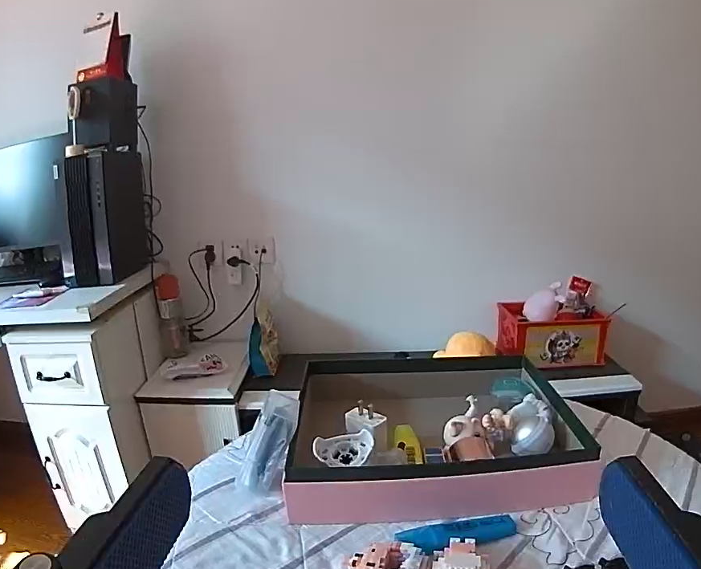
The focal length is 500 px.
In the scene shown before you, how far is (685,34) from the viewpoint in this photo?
1.39 m

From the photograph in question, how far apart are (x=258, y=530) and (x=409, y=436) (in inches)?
7.36

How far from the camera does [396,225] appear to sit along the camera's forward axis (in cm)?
154.3

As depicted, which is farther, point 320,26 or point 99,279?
point 320,26

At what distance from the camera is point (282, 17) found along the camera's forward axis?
1.41 metres

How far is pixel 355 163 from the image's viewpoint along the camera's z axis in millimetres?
1505

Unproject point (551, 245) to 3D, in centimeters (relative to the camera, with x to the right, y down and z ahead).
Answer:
(66.6, -13.8, 155.4)

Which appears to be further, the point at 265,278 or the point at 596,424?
the point at 265,278

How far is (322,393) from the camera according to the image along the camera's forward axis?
601 mm

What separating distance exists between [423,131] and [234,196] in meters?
0.62

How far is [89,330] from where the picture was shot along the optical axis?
1064mm

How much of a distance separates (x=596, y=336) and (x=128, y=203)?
1.47 m

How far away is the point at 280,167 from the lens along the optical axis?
150.6 centimetres

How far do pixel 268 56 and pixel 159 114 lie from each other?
1.302 ft

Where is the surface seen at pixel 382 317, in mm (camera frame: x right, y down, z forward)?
(104, 106, 1601)

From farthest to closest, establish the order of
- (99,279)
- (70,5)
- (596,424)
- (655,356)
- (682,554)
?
(655,356) → (70,5) → (99,279) → (596,424) → (682,554)

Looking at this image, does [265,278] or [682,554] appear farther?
[265,278]

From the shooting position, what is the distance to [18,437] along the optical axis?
1695 mm

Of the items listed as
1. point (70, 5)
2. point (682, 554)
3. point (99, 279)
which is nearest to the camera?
point (682, 554)

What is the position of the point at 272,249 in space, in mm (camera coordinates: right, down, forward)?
(-247, -113, 1557)

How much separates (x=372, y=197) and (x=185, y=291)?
26.56 inches

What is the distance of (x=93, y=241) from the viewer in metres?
1.22

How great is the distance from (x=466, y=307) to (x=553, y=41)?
96.5 cm
